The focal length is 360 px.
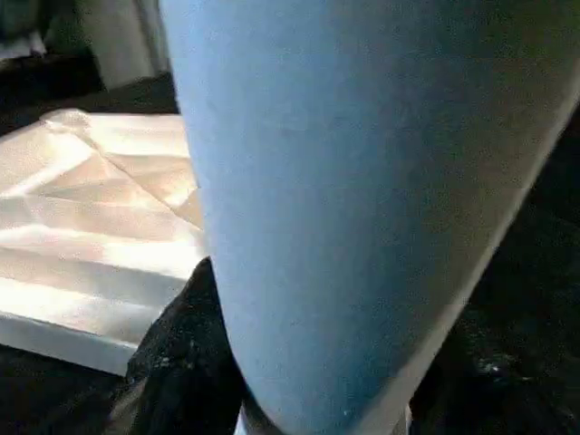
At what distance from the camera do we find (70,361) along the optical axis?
224mm

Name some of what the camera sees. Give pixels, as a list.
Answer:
- leg (344, 181)

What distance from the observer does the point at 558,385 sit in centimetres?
20.5
